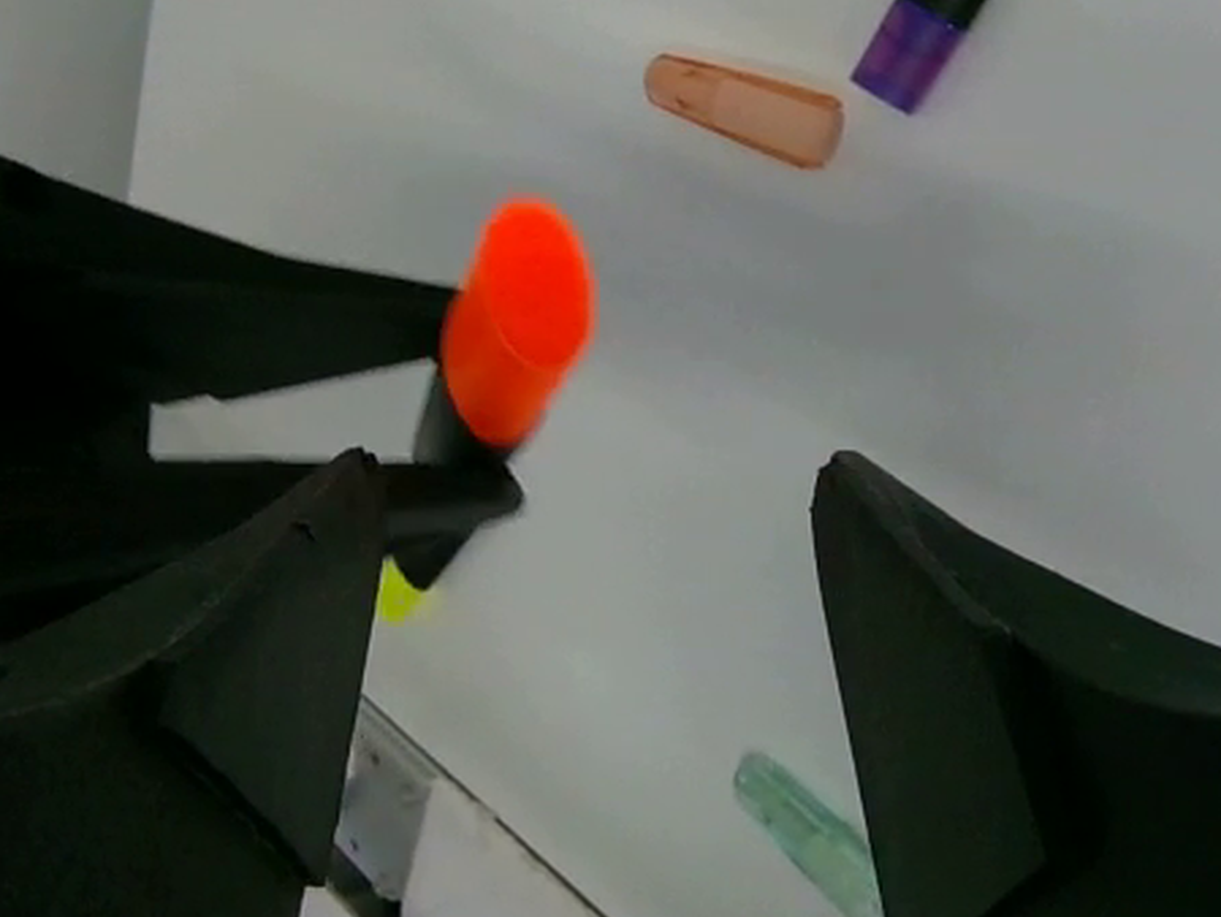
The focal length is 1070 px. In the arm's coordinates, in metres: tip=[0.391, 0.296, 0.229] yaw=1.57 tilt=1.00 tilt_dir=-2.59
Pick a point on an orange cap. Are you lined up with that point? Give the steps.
Orange cap: pixel (516, 324)
Where the gripper would land if it went straight down: (1085, 344)
Error right in the image ≈ -0.009 m
Error up in the image ≈ 0.020 m
Image right, in the arm's axes = (cos(yaw), sin(yaw)) = (cos(1.57), sin(1.57)) = (0.001, 1.000)
Image up, in the arm's axes = (-sin(yaw), cos(yaw)) = (-1.000, 0.001)
Move = error right · image right + error up · image up = -0.009 · (0.001, 1.000) + 0.020 · (-1.000, 0.001) = (-0.020, -0.009) m
New position = tip + move = (0.391, 0.296) + (-0.020, -0.009) = (0.371, 0.287) m
Distance to move = √((-0.020)² + (-0.009)²) = 0.022 m
Lined up (within 0.02 m)? 0.022 ≥ 0.02, so no
